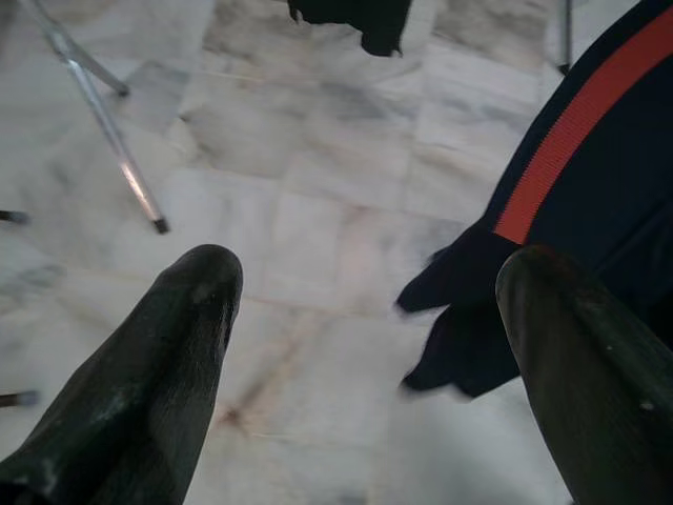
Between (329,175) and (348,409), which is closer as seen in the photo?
(348,409)

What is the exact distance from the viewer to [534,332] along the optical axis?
8.4 centimetres

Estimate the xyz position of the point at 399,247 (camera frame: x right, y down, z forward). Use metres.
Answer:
(0.119, -0.017, 0.841)

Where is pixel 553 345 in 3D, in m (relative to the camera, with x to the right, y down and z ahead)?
(0.039, 0.016, 0.077)

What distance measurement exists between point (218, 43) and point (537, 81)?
81.8 centimetres

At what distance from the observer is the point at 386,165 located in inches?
36.22

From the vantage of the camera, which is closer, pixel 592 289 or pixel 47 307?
pixel 592 289

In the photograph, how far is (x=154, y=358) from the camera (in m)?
0.06

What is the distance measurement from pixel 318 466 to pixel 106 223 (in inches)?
24.44

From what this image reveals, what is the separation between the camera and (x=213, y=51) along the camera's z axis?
1095 mm

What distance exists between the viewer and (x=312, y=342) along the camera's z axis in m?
0.77

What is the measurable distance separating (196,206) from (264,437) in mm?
467

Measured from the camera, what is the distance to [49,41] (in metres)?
0.68

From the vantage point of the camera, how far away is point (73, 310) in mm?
797

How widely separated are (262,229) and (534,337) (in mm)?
794

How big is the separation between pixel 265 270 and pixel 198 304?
0.76m

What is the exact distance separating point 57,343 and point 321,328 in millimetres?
489

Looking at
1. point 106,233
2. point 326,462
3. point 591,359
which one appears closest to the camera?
point 591,359

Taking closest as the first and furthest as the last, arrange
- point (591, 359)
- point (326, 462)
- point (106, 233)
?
point (591, 359) → point (326, 462) → point (106, 233)

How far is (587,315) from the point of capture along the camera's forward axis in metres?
0.07

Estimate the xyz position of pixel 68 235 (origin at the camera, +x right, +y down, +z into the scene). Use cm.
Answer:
(-54.4, -4.3, 85.0)

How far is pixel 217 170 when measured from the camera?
2.985ft

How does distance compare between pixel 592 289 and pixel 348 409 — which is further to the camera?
pixel 348 409
